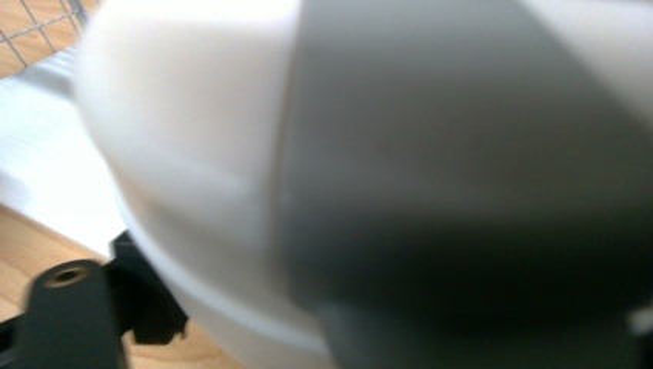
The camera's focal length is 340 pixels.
How far back from pixel (43, 137) is pixel (50, 77) along the optical axis in m? Use a full sentence.
The extra depth of pixel (50, 77) over pixel (43, 137) is 0.046 m.
Find the distance between pixel (97, 154) and the camera. [m] Use a full sentence.
The range from the camera to pixel (97, 154) is 0.193 m.
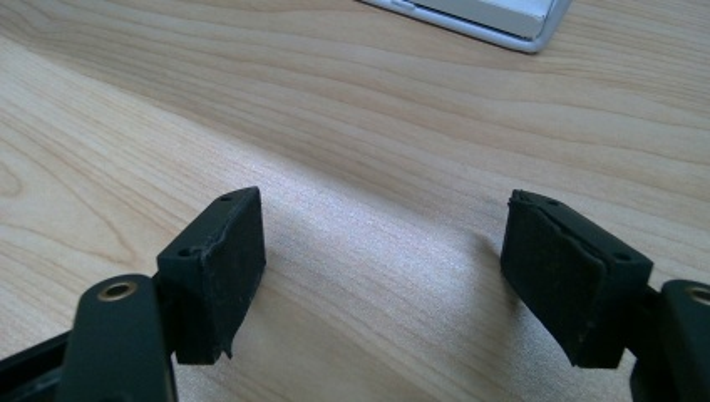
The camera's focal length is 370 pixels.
How far back from pixel (601, 161) is pixel (570, 46) along the optical axis in m? Use a full sentence.
The extra depth of pixel (570, 46) over pixel (601, 161) is 0.027 m.
Find the distance between pixel (414, 103) and the camera. [m] Use a full sentence.
The range from the camera to pixel (414, 103) is 0.134 m.
